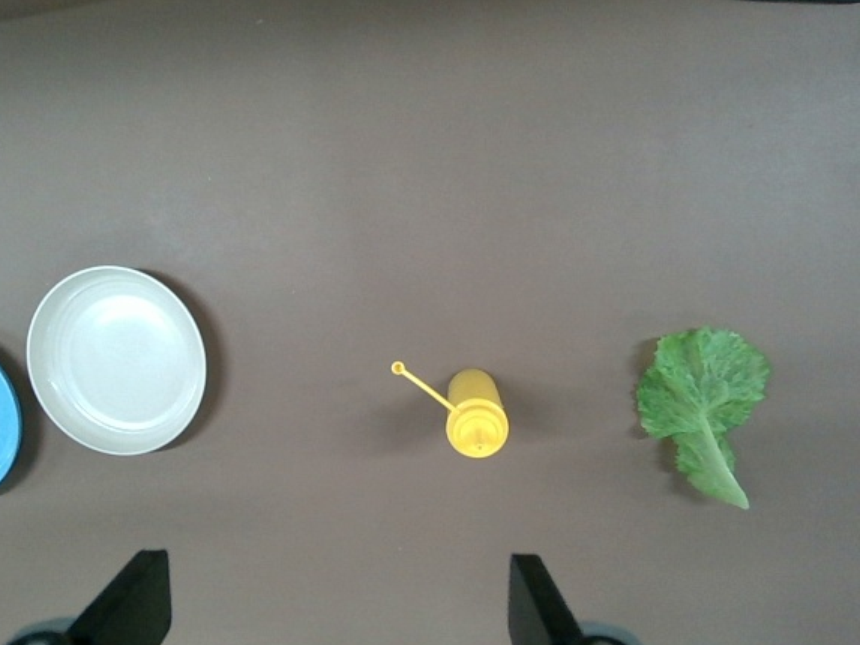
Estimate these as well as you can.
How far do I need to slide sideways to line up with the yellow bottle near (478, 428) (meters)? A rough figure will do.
right by 0.08 m
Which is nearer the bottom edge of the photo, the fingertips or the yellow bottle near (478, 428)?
the fingertips
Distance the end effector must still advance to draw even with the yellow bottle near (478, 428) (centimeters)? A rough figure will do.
27 cm
